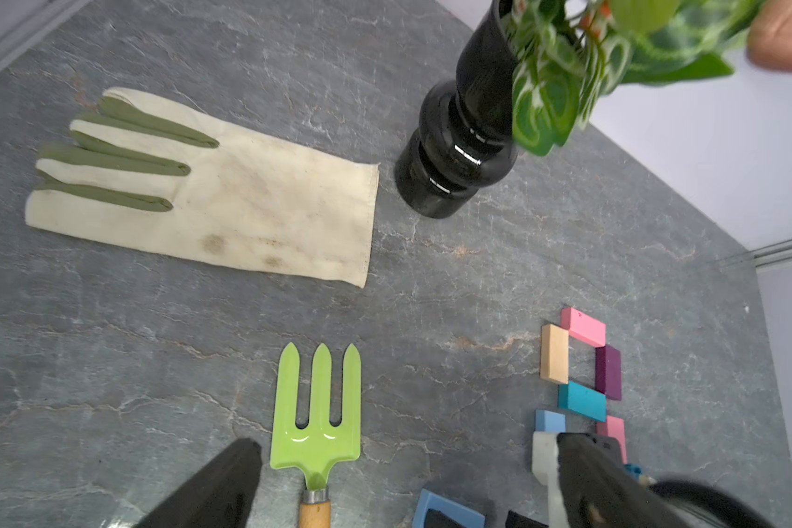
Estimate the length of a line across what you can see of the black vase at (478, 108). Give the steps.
Real size ≈ 17.5 cm
Opposite edges: (431, 217), (507, 43)
Apparent size = √((507 - 431)² + (217 - 43)²) = 190 px
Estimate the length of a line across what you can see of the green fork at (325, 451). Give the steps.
Real size ≈ 7.0 cm
Opposite edges: (270, 450), (359, 453)
Apparent size = √((359 - 270)² + (453 - 450)²) = 89 px
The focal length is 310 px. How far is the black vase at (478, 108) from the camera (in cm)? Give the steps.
Distance = focal length · real size / apparent size = 310 · 17.5 / 190 = 28.6 cm
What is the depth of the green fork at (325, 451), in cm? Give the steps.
Distance = focal length · real size / apparent size = 310 · 7.0 / 89 = 24.4 cm
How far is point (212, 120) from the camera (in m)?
0.292
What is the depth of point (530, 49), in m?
0.173
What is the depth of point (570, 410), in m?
0.362
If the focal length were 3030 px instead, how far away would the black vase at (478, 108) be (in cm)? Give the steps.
Distance = focal length · real size / apparent size = 3030 · 17.5 / 190 = 279.1 cm
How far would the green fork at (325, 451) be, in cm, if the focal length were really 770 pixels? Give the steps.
Distance = focal length · real size / apparent size = 770 · 7.0 / 89 = 60.6 cm
